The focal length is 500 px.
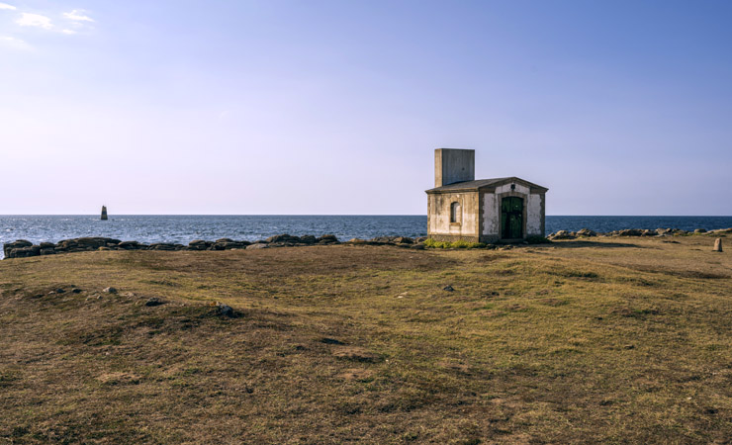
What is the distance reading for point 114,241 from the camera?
3191 cm

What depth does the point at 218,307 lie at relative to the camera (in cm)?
1010

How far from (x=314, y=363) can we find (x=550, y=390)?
140 inches

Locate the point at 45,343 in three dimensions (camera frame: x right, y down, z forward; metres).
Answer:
(-5.50, 2.08, 8.55)

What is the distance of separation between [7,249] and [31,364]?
2600 cm

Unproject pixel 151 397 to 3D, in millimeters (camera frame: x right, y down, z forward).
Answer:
(-2765, 2254, 6441)

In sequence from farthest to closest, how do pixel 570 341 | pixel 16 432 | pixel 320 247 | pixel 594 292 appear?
pixel 320 247
pixel 594 292
pixel 570 341
pixel 16 432

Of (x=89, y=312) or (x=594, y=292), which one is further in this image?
(x=594, y=292)

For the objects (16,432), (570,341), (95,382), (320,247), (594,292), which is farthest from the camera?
(320,247)

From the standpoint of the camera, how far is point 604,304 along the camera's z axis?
12.1 m

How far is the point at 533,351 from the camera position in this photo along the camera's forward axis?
9102 millimetres

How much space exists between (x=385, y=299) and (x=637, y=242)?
80.8ft

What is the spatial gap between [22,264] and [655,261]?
24.5 m

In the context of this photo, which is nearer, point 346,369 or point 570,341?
point 346,369

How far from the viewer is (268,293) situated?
1447cm

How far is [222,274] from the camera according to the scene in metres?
16.9

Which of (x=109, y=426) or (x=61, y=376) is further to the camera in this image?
(x=61, y=376)

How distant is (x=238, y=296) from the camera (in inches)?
527

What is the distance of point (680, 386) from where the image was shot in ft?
24.6

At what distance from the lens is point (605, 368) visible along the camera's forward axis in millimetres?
8281

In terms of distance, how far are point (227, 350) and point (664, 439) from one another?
6220mm

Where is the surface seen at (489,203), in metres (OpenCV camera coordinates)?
(7.24, -1.13, 29.31)

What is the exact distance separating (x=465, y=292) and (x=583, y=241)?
2178 centimetres
